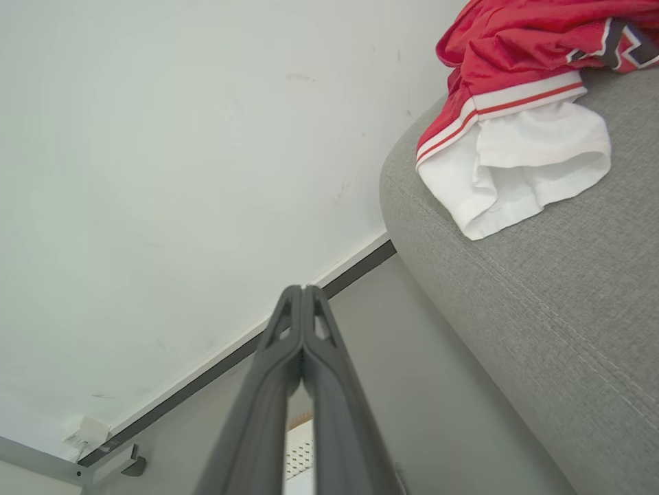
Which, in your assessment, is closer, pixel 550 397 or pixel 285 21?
pixel 550 397

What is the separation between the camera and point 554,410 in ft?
0.663

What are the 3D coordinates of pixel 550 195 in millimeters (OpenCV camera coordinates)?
(140, -33, 221)

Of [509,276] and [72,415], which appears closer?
[509,276]

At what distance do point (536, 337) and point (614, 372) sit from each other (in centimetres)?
4.6

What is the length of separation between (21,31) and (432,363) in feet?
2.728

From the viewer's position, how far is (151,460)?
0.822 metres

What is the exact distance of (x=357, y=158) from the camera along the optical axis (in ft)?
2.245

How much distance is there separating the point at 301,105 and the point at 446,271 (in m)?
0.442

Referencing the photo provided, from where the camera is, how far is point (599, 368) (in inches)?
6.77

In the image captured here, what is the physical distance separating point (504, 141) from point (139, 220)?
64.1cm

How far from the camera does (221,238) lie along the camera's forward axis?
27.71 inches

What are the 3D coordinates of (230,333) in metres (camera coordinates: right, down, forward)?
(-0.256, 0.221, 0.835)

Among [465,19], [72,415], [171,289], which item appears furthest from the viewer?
[72,415]

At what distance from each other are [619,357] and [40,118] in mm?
770

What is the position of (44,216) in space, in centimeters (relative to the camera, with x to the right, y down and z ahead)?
(-54.4, -6.2, 60.0)

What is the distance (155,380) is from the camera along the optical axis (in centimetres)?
85.7

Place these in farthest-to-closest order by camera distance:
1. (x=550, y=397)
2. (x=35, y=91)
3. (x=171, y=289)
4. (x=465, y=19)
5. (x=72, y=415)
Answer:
(x=72, y=415)
(x=171, y=289)
(x=35, y=91)
(x=465, y=19)
(x=550, y=397)

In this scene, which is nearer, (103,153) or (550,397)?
(550,397)

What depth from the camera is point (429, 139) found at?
30.1 cm

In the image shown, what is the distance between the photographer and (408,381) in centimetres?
57.6

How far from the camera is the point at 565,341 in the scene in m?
0.191

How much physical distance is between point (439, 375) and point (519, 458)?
0.162 meters
